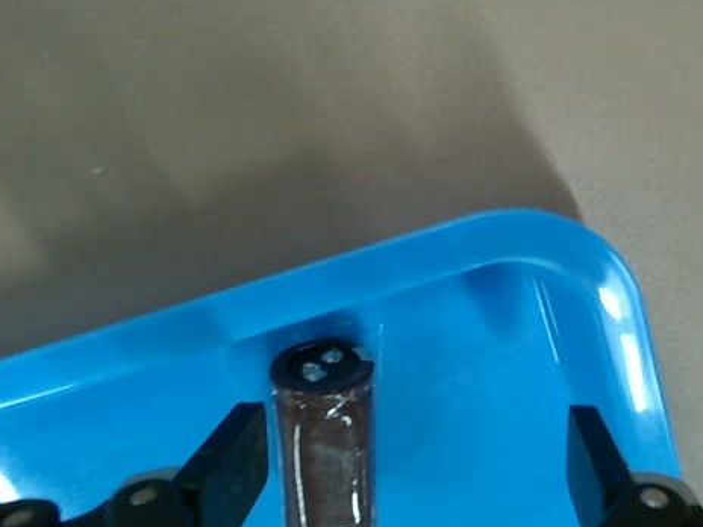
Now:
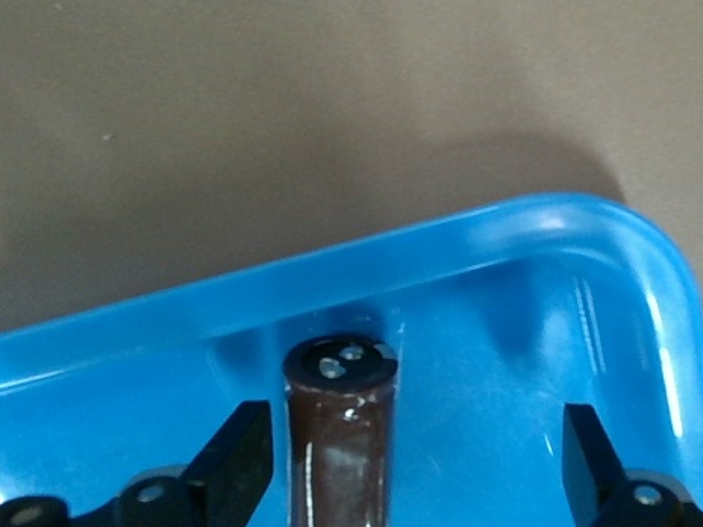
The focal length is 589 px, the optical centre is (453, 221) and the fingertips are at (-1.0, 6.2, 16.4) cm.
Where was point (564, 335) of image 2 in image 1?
[527, 331]
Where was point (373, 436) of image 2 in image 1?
[355, 432]
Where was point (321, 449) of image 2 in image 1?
[307, 446]
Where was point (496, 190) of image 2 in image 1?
[459, 204]
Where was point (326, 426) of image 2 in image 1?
[310, 424]
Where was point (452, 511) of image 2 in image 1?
[435, 493]
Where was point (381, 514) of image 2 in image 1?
[366, 500]
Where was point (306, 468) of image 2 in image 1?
[295, 463]
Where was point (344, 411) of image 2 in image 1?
[326, 410]
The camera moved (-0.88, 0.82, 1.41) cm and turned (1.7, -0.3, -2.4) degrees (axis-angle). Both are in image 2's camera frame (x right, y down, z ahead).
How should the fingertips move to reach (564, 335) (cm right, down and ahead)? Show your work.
In image 1: (527, 331)
Lens distortion: small
Without the rotation = (527, 331) rotated by (-1.7, 0.3, 2.4) degrees = (526, 352)
Shift in x = 526 - 564 = -38 px
Pixels from centre = 526 - 453 = 73 px
Depth = (focal length * move right - pixels from centre * move ahead) / shift = (589 * (-0.88) - 73 * 1.41) / (-38) = (-518.32 - 102.93) / (-38) = -621.25 / (-38) = 16.3 cm
Right of the camera = (x - centre x) * depth / focal length = (564 - 453) * 16.3 / 589 = 3.1 cm
Down from the camera = (y - centre y) * depth / focal length = (335 - 221) * 16.3 / 589 = 3.2 cm
Offset = (right, down, depth) - fingertips = (3.1, 3.2, 16.3) - (-1.0, 6.2, 16.4) = (4.1, -3.0, -0.1) cm
Between the fingers? no
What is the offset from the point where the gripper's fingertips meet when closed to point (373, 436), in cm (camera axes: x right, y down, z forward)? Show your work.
In image 1: (355, 432)
Lens distortion: small
Without the rotation = (355, 432) rotated by (-1.7, 0.3, 2.4) degrees = (348, 447)
Shift in x = 348 - 373 = -25 px
Pixels from centre = 348 - 453 = -105 px
Depth = (focal length * move right - pixels from centre * move ahead) / shift = (589 * (-0.88) - (-105) * 1.41) / (-25) = (-518.32 - (-148.05)) / (-25) = -370.27 / (-25) = 14.8 cm
Right of the camera = (x - centre x) * depth / focal length = (373 - 453) * 14.8 / 589 = -2.0 cm
Down from the camera = (y - centre y) * depth / focal length = (436 - 221) * 14.8 / 589 = 5.4 cm
Offset = (right, down, depth) - fingertips = (-2.0, 5.4, 14.8) - (-1.0, 6.2, 16.4) = (-1.0, -0.8, -1.6) cm
Between the fingers? yes
